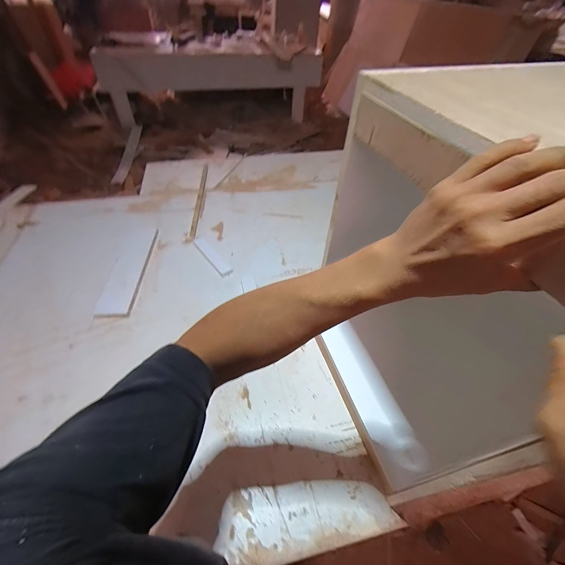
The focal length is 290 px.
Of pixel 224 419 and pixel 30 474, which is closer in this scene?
pixel 30 474

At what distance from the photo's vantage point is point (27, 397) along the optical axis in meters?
0.68

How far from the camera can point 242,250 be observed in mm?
999

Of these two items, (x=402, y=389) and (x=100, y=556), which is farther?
(x=402, y=389)

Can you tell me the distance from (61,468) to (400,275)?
29.0cm

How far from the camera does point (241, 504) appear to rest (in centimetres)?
53.9

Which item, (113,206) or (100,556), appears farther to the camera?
(113,206)

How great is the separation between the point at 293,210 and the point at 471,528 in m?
1.40

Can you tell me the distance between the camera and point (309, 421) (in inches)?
25.34

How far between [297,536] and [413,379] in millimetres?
519

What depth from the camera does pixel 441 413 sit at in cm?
79.4

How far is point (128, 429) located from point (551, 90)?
1.877 feet

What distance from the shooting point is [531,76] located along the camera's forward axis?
1.228ft

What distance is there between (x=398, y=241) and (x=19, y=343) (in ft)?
2.96

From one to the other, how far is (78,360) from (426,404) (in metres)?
0.94

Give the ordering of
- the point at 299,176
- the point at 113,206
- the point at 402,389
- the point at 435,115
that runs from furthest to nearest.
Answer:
the point at 299,176 > the point at 113,206 > the point at 402,389 > the point at 435,115

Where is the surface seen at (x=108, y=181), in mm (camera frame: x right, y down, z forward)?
(-1422, -824, 2358)

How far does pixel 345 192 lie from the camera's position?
479 mm

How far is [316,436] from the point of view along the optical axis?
62.2 centimetres

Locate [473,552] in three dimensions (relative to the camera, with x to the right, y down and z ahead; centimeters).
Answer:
(70.4, 99.3, 106.0)

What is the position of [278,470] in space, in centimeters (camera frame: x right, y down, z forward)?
(-0.9, 38.4, 59.0)

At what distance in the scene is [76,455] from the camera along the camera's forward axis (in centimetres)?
21.3

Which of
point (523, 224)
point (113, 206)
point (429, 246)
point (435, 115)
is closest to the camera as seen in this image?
point (523, 224)
